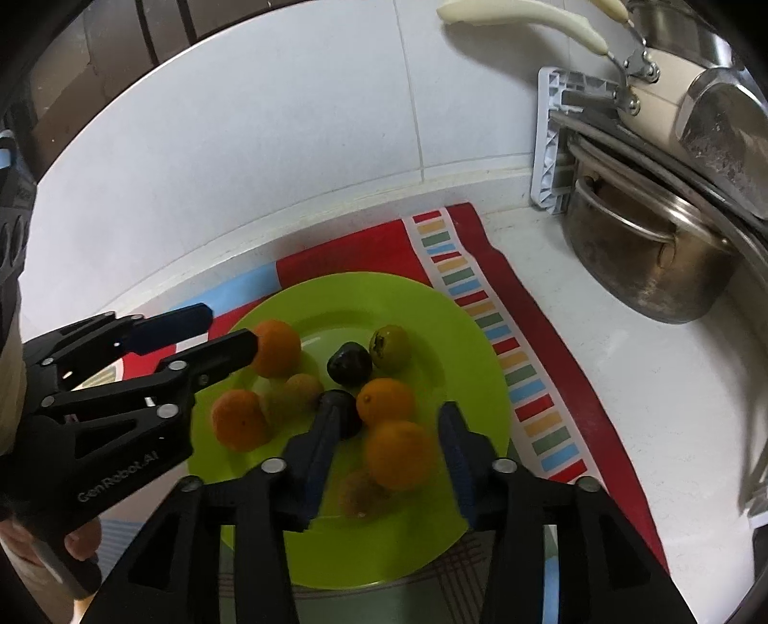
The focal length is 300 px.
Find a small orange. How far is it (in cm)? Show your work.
Location: (387, 401)
Endpoints: (356, 406), (413, 395)
Size in pixels = sqrt((413 - 356)^2 + (406 - 395)^2) = 58 px
Actual size ≈ 3.1 cm
Depth = focal length * actual size / size in pixels = 300 * 3.1 / 58 = 16.0 cm
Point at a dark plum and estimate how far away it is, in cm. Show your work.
Location: (349, 364)
Endpoints: (336, 382), (367, 351)
Size in pixels = sqrt((367 - 336)^2 + (382 - 351)^2) = 44 px
Actual size ≈ 2.8 cm
Depth = focal length * actual size / size in pixels = 300 * 2.8 / 44 = 19.1 cm
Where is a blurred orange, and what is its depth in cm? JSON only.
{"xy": [401, 454], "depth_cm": 12.1}
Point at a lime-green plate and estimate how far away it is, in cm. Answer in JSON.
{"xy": [432, 317], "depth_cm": 20.0}
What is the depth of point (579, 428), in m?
0.152
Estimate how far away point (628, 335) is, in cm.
18.1
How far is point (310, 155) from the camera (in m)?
0.217
